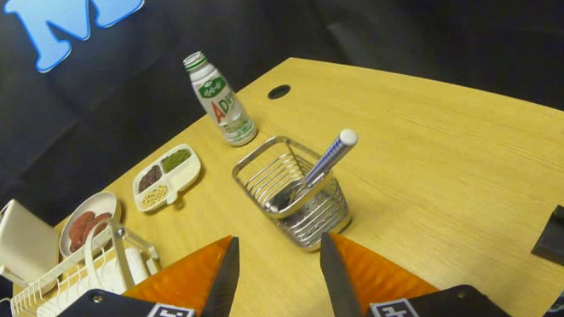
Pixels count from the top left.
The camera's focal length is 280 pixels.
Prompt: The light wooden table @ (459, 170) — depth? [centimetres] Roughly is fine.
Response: 28 cm.

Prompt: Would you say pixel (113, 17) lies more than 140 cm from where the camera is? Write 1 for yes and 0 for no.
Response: 0

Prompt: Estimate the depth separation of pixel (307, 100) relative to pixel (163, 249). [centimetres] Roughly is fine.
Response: 19 cm.

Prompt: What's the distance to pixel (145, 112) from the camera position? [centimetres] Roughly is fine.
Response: 75 cm.

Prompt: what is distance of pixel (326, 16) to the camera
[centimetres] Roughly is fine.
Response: 83 cm.

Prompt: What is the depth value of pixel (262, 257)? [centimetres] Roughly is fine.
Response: 31 cm.

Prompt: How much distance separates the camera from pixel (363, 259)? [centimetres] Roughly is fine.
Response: 12 cm.

